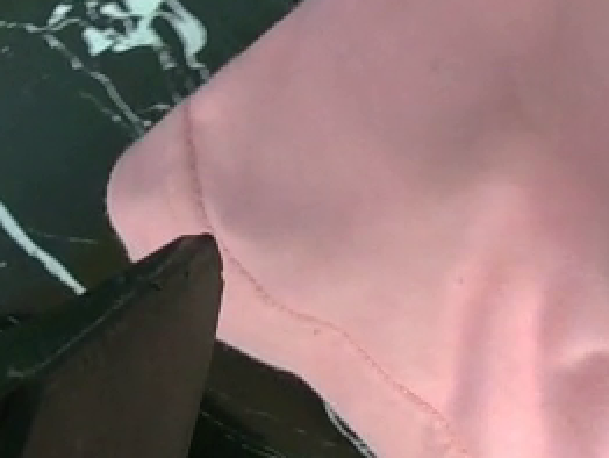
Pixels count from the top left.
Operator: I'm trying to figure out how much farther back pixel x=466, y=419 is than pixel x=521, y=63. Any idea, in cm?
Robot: 4.9 cm
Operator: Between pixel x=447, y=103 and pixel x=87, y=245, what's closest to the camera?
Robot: Pixel x=447, y=103
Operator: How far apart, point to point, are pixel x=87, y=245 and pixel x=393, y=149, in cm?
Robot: 11.2 cm
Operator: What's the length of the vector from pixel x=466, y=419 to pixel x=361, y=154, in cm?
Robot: 6.0 cm
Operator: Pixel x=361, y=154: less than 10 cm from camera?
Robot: Nope
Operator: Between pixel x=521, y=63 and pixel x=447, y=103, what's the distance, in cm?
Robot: 1.4 cm
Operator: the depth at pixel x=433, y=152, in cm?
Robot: 14.6 cm
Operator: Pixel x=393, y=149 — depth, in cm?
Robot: 14.8 cm
